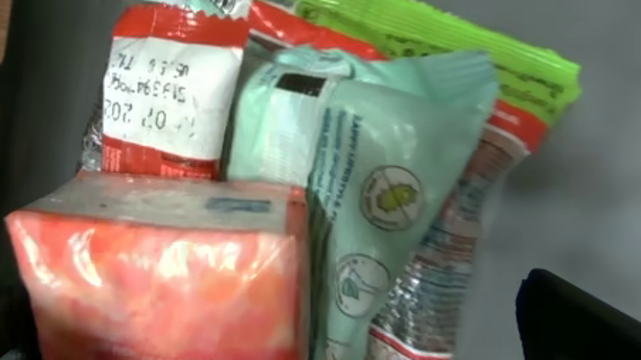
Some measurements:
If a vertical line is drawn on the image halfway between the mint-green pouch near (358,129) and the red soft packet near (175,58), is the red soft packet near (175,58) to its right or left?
left
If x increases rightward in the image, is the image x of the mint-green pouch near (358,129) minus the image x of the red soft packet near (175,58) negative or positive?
positive
